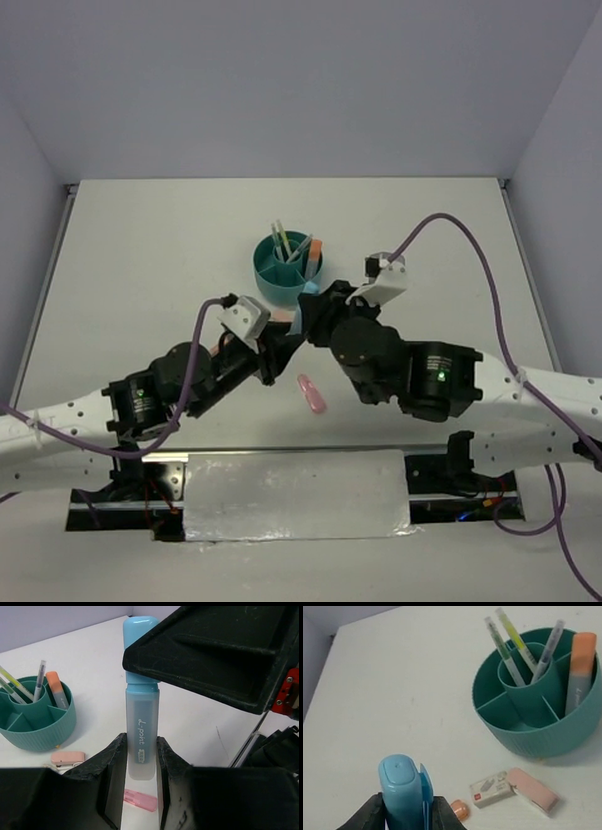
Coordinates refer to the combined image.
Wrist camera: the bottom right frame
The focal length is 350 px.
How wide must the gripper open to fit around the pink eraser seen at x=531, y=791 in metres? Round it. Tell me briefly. The pink eraser seen at x=531, y=791 has a width of 0.03 m.
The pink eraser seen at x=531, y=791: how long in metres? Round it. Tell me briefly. The length of the pink eraser seen at x=531, y=791 is about 0.07 m.
